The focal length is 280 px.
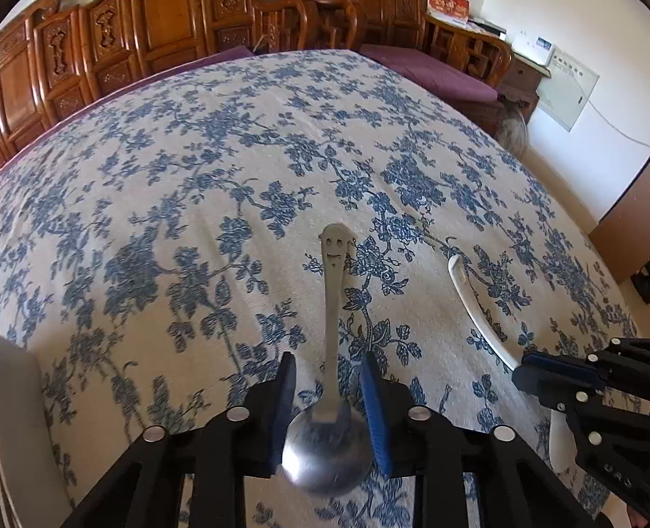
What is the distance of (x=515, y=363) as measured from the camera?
0.460 feet

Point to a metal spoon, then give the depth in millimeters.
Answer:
(330, 326), 153 millimeters

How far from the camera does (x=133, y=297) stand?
152mm

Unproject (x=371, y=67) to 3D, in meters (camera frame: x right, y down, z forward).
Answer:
(0.083, -0.370, 0.431)

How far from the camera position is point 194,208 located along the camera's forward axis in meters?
0.20

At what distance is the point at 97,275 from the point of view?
15.9 cm

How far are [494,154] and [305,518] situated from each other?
39.1cm

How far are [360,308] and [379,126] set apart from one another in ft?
0.72

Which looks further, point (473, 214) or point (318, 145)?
point (318, 145)

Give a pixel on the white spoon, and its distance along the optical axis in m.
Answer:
(473, 308), 0.162 m

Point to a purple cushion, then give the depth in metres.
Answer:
[427, 72], 0.718 metres

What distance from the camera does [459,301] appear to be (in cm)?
16.7

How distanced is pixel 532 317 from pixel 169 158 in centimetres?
34.2

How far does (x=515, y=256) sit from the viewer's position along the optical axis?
195 mm

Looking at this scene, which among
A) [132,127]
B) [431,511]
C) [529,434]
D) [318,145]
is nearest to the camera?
[431,511]

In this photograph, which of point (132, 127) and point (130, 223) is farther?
point (132, 127)

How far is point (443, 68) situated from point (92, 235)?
117.8cm

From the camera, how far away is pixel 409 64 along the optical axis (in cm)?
75.4

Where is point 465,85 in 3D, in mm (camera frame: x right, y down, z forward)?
(474, -628, 744)

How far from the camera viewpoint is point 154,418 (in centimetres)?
11.4
